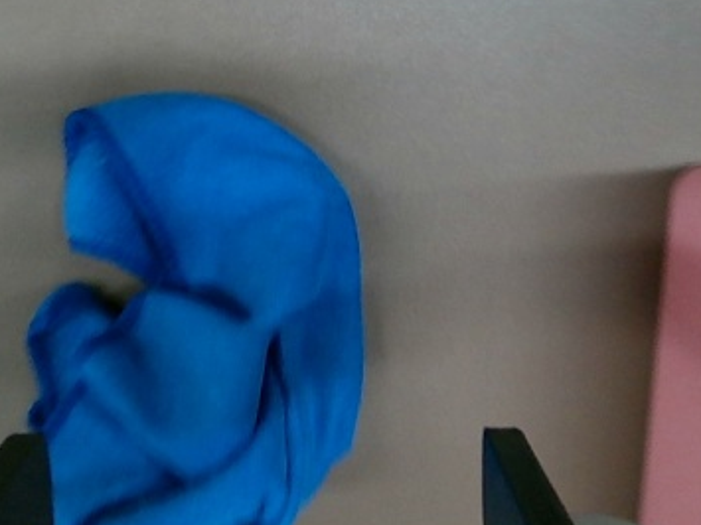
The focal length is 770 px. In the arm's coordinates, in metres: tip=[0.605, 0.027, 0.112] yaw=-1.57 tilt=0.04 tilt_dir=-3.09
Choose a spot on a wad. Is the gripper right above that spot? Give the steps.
Wad: pixel (206, 336)
Going straight down, the gripper lands at: (280, 316)
Gap right in the picture ≈ -0.024 m
Gap up in the picture ≈ -0.006 m
Picture right, in the arm's axes = (cos(yaw), sin(yaw)) = (cos(-1.57), sin(-1.57)) = (0.001, -1.000)
Picture up, in the arm's axes = (-sin(yaw), cos(yaw)) = (1.000, 0.001)
Move = gap right × picture right + gap up × picture up = -0.024 × (0.001, -1.000) + (-0.006) × (1.000, 0.001) = (-0.006, 0.024) m
New position = tip + move = (0.605, 0.027) + (-0.006, 0.024) = (0.599, 0.051) m
Distance to move = √((-0.006)² + 0.024²) = 0.025 m
Lined up (within 0.02 m)? 0.025 ≥ 0.02, so no
